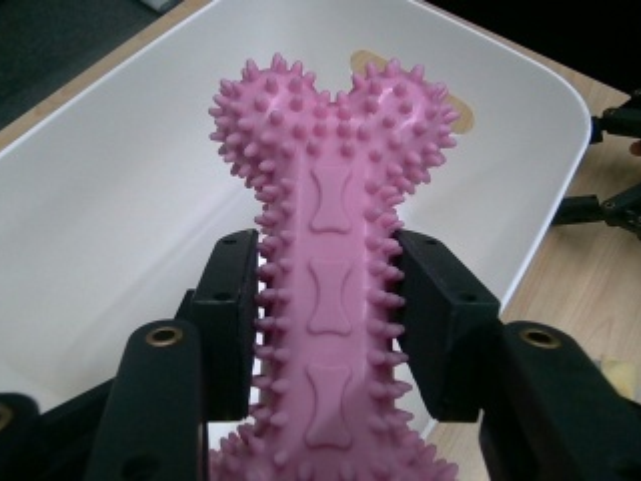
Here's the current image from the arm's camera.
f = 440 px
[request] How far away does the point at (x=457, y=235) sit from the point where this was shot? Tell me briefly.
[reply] Around 301 millimeters.
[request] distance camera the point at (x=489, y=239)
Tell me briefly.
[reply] Close to 260 millimeters.
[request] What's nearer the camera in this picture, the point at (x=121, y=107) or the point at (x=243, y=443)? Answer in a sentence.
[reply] Pretty sure it's the point at (x=243, y=443).
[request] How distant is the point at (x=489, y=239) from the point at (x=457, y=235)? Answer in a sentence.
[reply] The distance is about 42 millimeters.
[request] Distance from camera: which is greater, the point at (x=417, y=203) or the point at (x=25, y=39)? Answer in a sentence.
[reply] My answer is the point at (x=25, y=39).
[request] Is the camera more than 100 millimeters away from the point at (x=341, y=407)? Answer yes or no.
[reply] No.
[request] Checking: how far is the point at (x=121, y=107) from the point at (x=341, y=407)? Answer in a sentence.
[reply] It comes to 180 millimeters.
